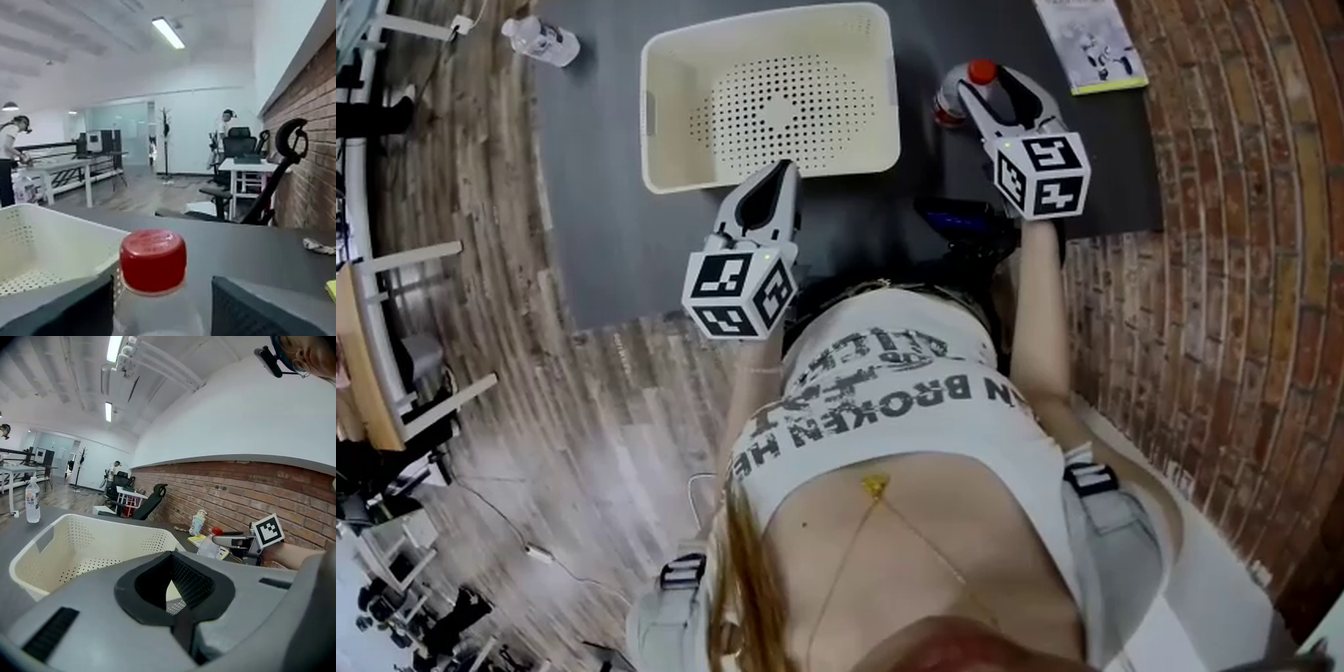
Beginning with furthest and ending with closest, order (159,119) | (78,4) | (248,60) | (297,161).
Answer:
1. (159,119)
2. (248,60)
3. (78,4)
4. (297,161)

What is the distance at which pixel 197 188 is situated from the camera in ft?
13.373

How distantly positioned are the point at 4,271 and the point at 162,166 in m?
5.102

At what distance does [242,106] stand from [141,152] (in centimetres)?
291.2

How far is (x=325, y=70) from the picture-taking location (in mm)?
814

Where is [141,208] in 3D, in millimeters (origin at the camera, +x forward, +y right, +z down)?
(3088, -395, 606)

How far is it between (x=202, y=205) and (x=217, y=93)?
331.1 cm

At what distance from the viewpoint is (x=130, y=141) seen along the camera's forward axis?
5.833 metres

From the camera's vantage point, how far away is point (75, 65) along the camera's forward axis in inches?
225.52

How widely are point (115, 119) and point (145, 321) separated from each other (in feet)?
19.906

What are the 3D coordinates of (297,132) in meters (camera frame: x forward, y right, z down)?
(0.883, 0.603, -0.169)

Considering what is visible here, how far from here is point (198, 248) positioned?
0.500m

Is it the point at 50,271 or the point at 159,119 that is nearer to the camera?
the point at 50,271

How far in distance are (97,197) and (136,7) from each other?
10.424 ft

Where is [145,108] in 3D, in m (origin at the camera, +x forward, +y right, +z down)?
(5.575, -0.597, -1.631)

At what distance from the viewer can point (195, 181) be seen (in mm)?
4680

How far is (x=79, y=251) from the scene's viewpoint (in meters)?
0.341

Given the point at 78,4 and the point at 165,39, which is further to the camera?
the point at 165,39

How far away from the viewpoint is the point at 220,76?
4604mm

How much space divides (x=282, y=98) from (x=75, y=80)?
5.800m

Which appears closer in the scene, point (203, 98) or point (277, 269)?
point (277, 269)

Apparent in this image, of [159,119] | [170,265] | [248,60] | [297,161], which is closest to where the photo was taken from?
[170,265]

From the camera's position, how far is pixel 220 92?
4.669m
